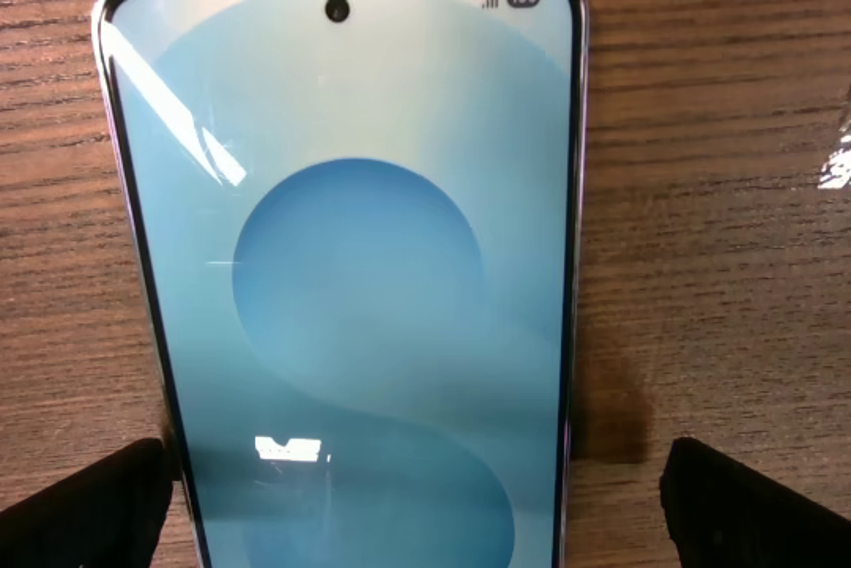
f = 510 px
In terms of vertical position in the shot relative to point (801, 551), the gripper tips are further up.
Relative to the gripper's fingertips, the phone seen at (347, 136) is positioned 0.4in to the left, 2.3in up and 0.4in forward.
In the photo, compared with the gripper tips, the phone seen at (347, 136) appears higher.
